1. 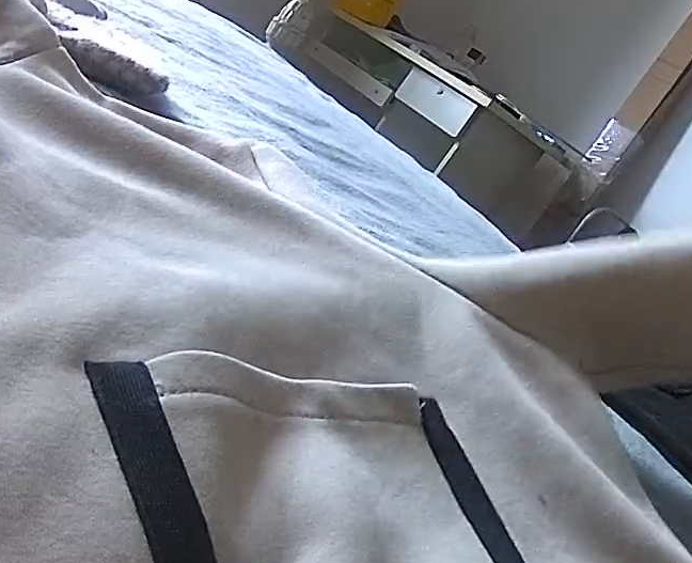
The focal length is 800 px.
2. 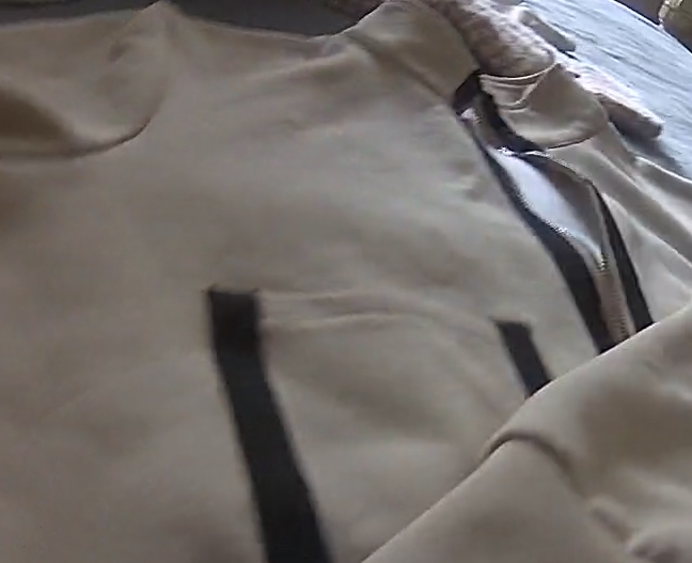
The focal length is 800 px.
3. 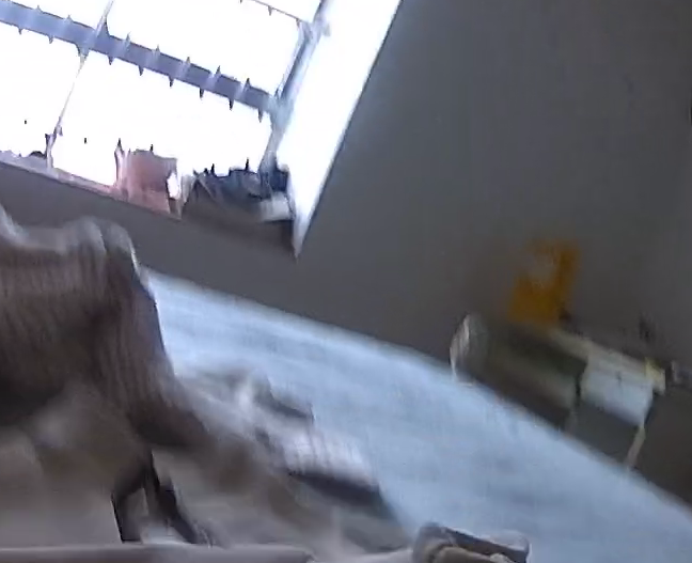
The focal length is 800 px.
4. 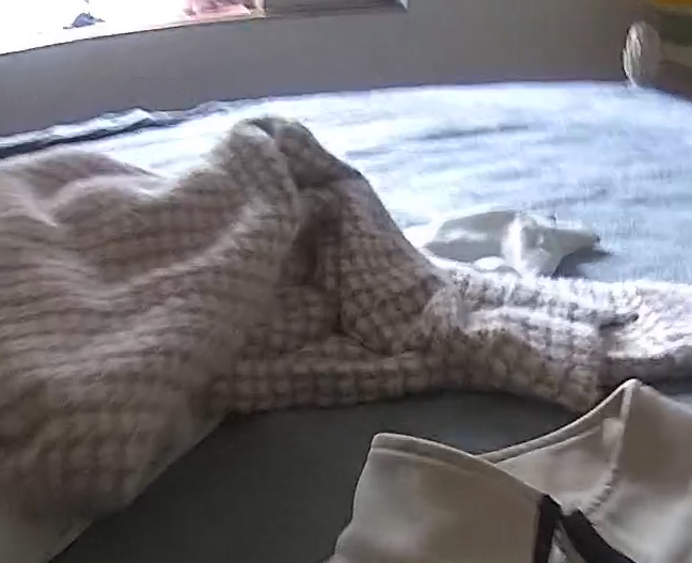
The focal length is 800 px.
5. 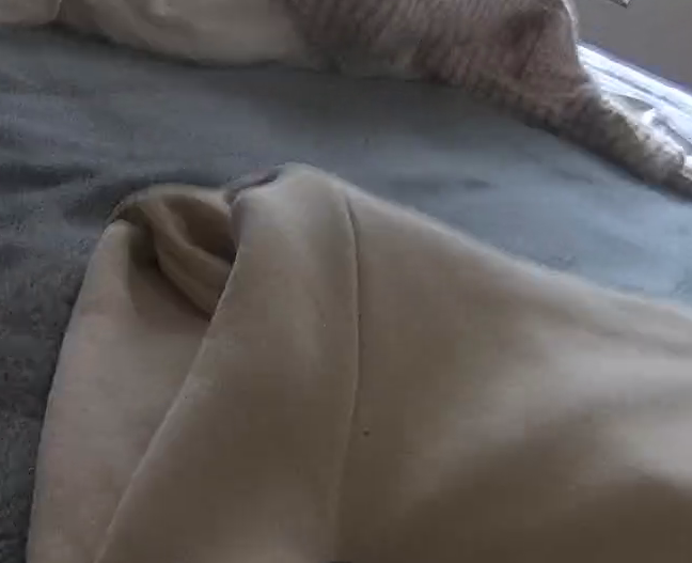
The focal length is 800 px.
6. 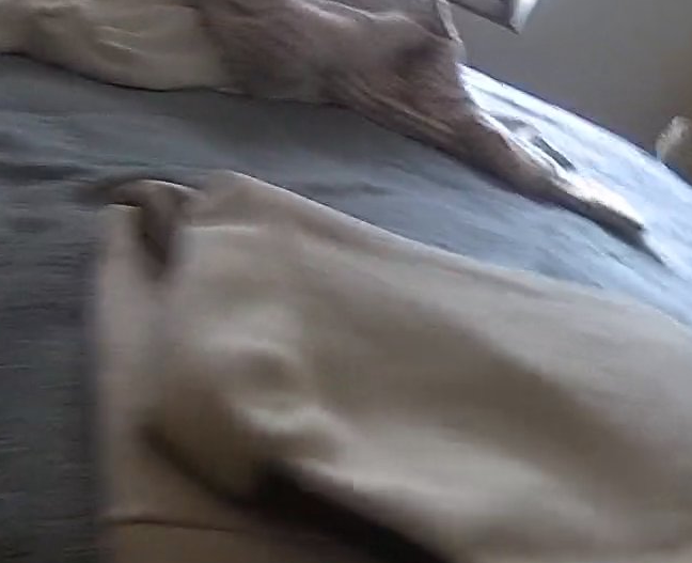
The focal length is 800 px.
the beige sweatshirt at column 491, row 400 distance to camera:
0.9 feet
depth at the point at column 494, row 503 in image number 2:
0.6 feet
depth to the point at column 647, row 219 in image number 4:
2.4 feet
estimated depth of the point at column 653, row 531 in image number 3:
2.9 feet
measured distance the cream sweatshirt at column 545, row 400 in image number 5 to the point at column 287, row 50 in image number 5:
1.3 feet
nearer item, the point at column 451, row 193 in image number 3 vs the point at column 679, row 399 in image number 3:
the point at column 679, row 399 in image number 3
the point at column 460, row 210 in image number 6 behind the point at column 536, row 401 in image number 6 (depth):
1.0 feet
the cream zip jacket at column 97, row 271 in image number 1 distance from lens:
0.8 feet
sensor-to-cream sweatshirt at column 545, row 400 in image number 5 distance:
0.6 feet
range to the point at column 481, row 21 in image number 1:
8.4 feet
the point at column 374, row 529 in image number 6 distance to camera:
0.6 feet
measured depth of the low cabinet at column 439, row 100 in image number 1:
6.5 feet
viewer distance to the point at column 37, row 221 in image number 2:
0.7 feet
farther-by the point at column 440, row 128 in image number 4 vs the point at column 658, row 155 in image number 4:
0.5 feet
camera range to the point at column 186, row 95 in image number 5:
1.4 feet
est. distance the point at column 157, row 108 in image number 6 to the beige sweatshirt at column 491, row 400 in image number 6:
1.2 feet
